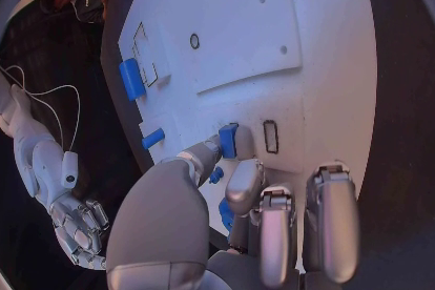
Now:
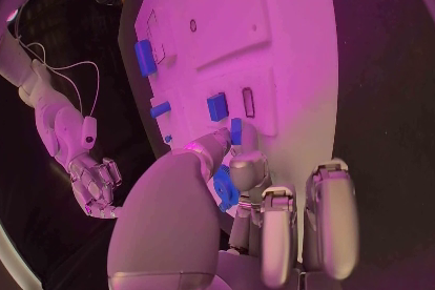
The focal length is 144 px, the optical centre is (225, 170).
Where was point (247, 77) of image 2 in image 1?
[270, 108]
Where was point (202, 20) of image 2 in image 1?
[207, 35]
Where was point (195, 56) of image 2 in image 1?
[198, 78]
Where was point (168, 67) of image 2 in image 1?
[160, 89]
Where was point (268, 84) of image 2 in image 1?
[297, 117]
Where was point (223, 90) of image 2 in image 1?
[236, 121]
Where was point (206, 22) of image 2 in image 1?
[214, 37]
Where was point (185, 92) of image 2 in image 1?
[182, 119]
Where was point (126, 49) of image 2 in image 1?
[110, 70]
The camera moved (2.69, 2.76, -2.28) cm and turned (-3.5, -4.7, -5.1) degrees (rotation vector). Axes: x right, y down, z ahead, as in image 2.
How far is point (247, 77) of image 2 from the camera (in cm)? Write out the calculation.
In image 1: (270, 108)
Lens distortion: too large to triangulate
Depth by eye ≈ 12.2 cm
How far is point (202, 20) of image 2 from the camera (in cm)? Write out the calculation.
In image 1: (207, 35)
Lens distortion: too large to triangulate
Depth by eye ≈ 12.0 cm
